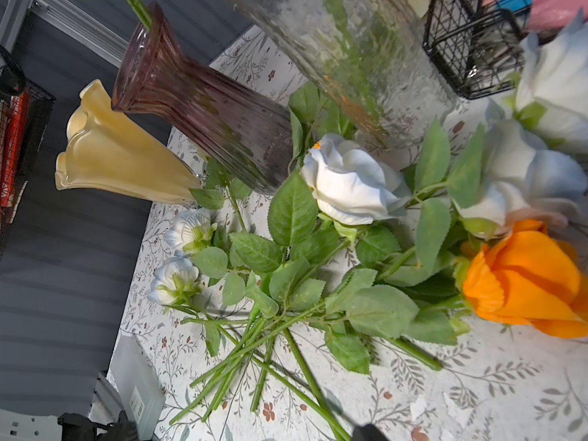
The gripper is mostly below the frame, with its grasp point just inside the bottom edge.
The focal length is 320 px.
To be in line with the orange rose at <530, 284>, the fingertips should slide 14.3 centimeters right.
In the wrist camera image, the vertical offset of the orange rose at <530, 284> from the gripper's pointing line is 0.4 centimeters up.
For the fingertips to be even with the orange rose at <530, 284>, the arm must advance 7.8 centimeters.
